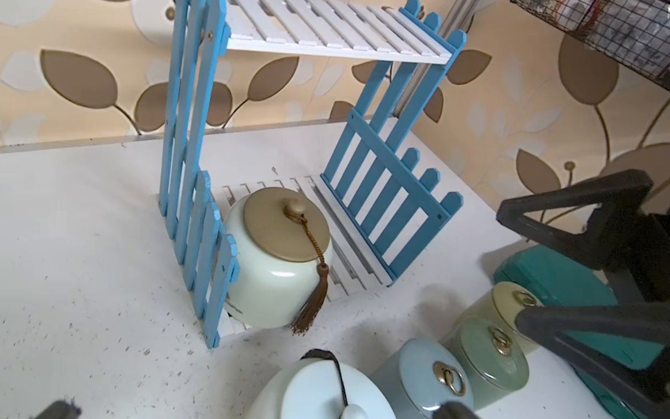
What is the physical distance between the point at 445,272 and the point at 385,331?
0.589ft

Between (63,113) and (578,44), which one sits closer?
(63,113)

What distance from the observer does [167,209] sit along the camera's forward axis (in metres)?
0.461

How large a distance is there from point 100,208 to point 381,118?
15.75 inches

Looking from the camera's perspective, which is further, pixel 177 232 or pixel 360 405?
pixel 177 232

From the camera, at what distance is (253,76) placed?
0.653 meters

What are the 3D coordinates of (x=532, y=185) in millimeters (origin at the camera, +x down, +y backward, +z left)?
(-47, -868, -396)

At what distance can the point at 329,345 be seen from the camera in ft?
1.491

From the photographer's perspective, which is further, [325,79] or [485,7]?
[485,7]

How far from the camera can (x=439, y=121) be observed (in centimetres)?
98.1

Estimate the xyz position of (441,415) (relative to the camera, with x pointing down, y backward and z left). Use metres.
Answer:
(0.048, -0.099, -0.025)

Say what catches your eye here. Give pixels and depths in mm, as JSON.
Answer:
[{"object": "cream jar", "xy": [274, 261], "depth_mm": 353}, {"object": "shelf", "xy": [331, 25], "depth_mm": 369}]

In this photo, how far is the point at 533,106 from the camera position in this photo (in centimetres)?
83.8

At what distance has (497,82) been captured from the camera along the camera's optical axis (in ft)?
2.869

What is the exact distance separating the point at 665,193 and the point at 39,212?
0.575 meters

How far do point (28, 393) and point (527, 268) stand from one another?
0.674 meters

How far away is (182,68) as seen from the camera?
32.3 cm

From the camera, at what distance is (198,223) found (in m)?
0.347
